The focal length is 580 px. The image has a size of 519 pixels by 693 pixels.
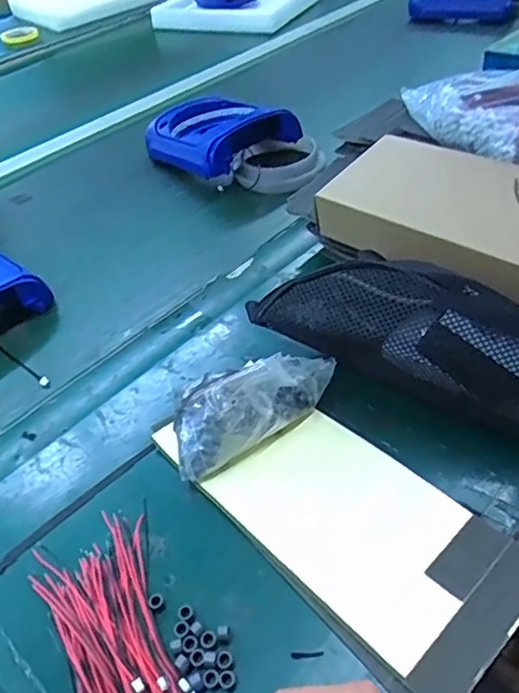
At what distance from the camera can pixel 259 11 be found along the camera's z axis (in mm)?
1250

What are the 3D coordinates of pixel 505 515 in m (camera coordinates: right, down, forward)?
(0.174, 0.119, 0.411)

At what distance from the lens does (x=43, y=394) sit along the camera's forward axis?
0.568 m

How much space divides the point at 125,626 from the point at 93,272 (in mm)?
465

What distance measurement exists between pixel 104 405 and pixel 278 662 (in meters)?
0.279

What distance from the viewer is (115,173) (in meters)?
0.884

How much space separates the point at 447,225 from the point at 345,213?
0.456 ft

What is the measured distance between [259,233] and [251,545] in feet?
1.330

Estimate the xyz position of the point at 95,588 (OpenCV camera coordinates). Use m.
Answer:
(-0.117, 0.172, 0.411)

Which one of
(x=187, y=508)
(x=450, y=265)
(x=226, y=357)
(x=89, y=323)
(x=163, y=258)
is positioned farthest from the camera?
(x=163, y=258)

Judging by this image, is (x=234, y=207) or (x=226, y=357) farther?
(x=234, y=207)

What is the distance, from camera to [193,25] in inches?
51.44

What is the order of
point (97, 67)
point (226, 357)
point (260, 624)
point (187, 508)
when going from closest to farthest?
point (260, 624) → point (187, 508) → point (226, 357) → point (97, 67)

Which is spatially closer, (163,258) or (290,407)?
(290,407)

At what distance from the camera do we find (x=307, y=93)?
1.336m

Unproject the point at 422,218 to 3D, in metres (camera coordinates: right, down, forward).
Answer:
(0.183, -0.144, 0.649)

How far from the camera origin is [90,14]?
4.413ft

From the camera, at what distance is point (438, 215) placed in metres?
0.625

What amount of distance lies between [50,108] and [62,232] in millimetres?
887

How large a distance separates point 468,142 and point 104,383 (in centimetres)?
43.5

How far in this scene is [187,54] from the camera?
1.337 meters

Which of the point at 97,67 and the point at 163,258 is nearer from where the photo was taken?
the point at 163,258

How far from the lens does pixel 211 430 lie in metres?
0.452
